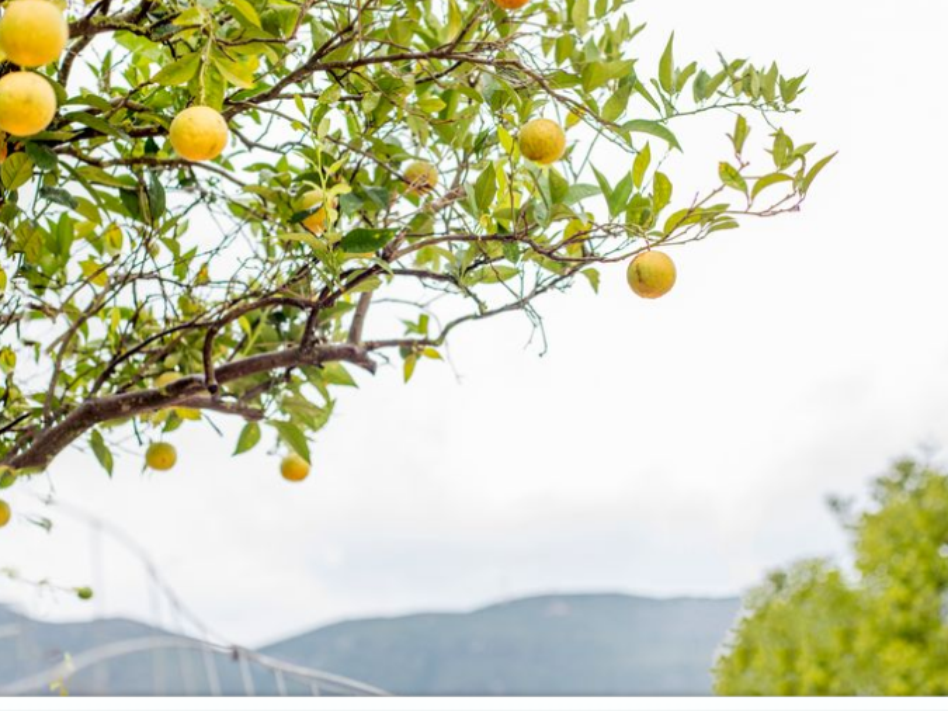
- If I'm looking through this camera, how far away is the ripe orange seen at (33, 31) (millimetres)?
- 1599mm.
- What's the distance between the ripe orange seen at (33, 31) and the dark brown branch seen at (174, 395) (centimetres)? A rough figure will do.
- 59cm.
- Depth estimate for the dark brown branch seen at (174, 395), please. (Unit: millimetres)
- 2055mm.
